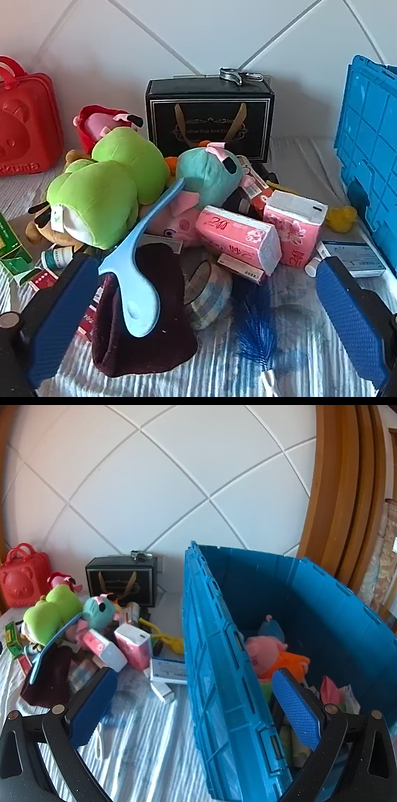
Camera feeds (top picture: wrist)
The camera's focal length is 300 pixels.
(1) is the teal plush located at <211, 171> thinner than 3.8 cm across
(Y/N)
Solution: N
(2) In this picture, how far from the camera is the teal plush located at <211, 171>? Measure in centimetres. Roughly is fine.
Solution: 46 cm
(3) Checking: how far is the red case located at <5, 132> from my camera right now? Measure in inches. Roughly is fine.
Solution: 21 in
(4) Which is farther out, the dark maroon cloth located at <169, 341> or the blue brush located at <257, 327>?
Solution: the blue brush
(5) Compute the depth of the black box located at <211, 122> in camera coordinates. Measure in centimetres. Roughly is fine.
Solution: 61 cm
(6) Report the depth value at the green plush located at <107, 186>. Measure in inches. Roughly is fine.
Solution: 15 in
